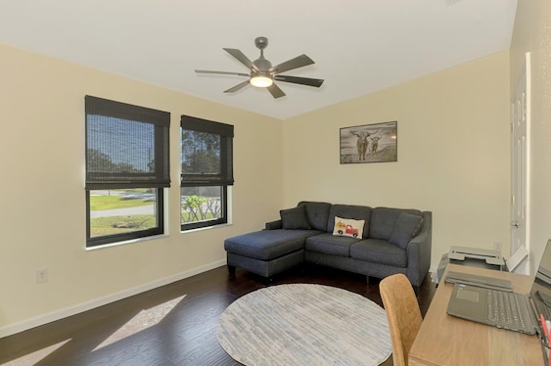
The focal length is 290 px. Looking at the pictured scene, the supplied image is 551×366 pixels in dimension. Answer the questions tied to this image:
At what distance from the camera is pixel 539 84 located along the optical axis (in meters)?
1.62

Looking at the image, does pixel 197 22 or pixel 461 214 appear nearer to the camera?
pixel 197 22

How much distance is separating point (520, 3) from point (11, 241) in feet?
15.2

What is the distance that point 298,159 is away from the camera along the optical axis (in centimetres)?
535

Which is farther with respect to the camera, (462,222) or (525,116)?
(462,222)

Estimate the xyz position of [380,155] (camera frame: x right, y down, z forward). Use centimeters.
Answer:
(159, -43, 444)

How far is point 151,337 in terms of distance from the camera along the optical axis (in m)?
2.45

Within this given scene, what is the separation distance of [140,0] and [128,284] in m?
2.84

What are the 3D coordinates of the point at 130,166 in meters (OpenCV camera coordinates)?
(-1.65, -0.19, 3.31)

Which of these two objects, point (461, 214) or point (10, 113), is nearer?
point (10, 113)

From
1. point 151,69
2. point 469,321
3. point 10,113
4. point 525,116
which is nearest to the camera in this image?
point 469,321

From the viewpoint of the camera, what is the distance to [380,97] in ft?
14.6

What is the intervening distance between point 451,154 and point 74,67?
4.52 meters

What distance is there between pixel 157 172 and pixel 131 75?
1.13 metres

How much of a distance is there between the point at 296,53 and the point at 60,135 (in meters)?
2.44

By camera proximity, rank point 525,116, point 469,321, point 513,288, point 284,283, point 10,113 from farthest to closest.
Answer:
point 284,283 > point 10,113 > point 525,116 > point 513,288 > point 469,321

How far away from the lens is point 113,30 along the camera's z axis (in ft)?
7.82

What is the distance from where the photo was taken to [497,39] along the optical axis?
315 cm

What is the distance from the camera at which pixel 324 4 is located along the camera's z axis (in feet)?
7.35

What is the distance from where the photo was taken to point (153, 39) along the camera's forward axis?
256 centimetres

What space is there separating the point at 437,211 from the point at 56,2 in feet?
15.0

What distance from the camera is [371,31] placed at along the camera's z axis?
2.69m

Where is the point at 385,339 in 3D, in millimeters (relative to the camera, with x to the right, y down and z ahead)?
(894, 1273, 2410)
